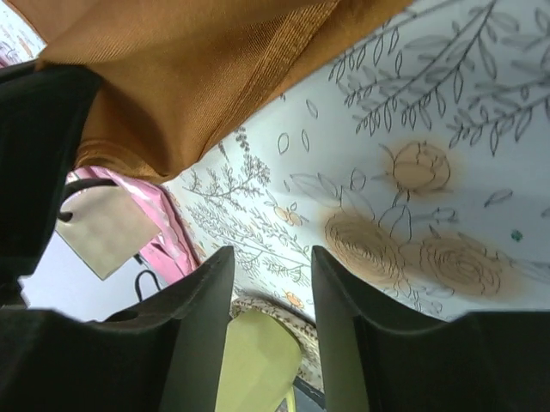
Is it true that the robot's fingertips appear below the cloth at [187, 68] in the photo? Yes.
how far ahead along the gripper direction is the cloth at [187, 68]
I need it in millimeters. 34 millimeters along the approach axis.
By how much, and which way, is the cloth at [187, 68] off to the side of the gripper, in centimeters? About 3.0 centimeters to the left, I think.
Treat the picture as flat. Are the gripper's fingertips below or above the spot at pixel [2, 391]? The gripper's fingertips appear above the spot at pixel [2, 391] in the picture.
